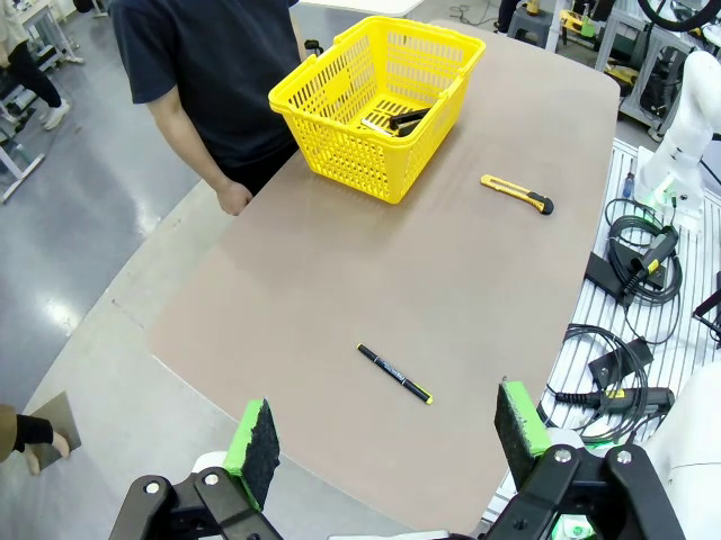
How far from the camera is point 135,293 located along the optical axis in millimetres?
1693

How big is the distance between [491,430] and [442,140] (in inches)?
21.26

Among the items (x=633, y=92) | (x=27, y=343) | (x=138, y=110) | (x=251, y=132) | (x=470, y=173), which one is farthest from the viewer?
(x=138, y=110)

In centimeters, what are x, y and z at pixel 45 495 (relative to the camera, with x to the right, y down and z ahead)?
(-138.9, 98.1, 122.2)

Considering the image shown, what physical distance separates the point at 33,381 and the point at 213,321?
5.531 feet

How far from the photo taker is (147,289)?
169.6 cm

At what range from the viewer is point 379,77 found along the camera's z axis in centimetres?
81.5

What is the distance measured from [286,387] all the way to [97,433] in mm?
1359

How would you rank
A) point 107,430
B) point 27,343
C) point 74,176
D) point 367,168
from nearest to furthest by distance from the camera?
point 367,168, point 107,430, point 27,343, point 74,176

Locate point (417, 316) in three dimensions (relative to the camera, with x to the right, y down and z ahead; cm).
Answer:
(8.9, 6.3, 61.0)

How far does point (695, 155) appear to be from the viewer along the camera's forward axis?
2.298 feet

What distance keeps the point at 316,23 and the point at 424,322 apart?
227.4cm

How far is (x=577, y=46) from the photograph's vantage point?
230.6cm

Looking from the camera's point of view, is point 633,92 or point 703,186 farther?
point 633,92

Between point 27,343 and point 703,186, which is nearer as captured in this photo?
point 703,186

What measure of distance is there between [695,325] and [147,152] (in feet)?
8.867

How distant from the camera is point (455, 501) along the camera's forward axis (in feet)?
1.561

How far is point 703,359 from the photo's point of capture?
65.8 centimetres

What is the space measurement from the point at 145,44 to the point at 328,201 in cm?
46.9

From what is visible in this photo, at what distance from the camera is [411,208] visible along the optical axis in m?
0.707

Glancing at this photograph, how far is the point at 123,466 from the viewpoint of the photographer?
1.297 meters

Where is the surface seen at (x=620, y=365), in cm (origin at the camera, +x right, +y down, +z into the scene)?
(50.1, 17.3, 65.8)

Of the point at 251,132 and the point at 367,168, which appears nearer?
the point at 367,168
